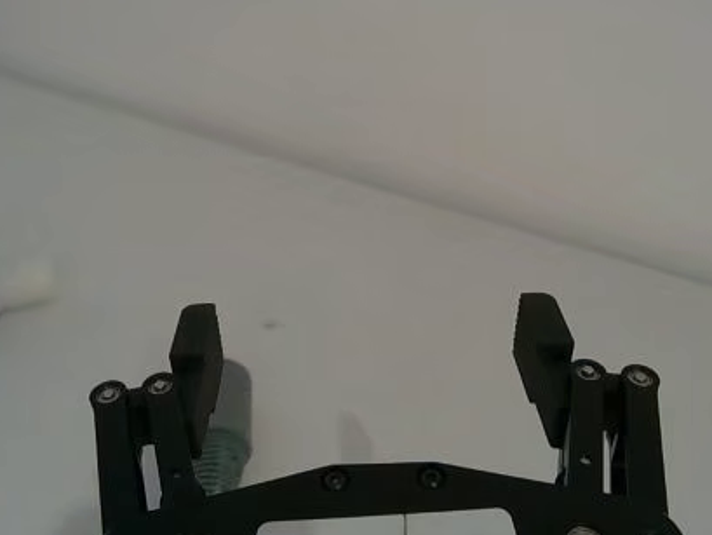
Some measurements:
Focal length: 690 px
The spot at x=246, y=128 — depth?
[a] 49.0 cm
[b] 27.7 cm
[a] 49.0 cm
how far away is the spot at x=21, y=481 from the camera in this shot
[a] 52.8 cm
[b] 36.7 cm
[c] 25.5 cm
[c] 25.5 cm
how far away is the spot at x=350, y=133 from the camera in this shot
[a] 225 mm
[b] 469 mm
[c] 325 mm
[b] 469 mm
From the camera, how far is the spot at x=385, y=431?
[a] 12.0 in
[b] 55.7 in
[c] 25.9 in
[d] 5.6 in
[a] 12.0 in
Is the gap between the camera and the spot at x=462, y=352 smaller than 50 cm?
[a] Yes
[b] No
[a] Yes
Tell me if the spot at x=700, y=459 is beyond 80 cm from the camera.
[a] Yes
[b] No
[b] No
